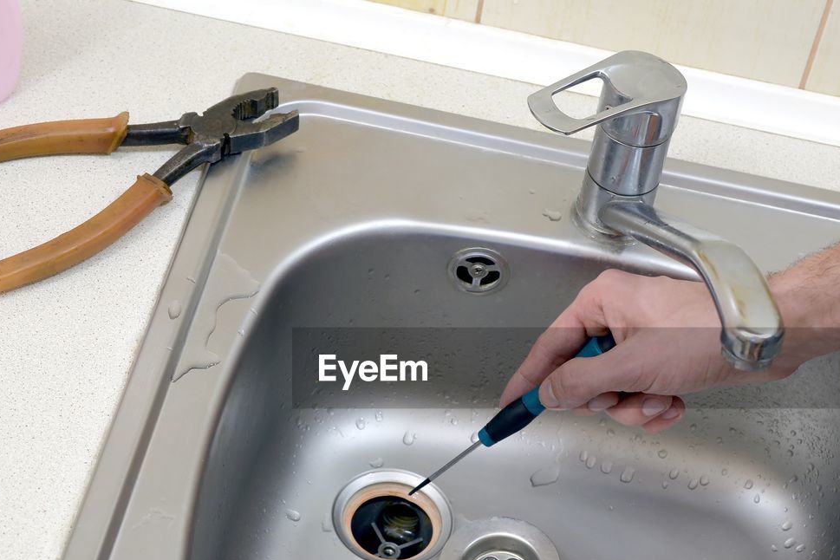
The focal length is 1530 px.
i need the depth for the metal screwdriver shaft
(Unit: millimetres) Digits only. 897
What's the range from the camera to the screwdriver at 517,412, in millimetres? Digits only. 870
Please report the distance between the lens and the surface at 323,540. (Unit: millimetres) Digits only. 903
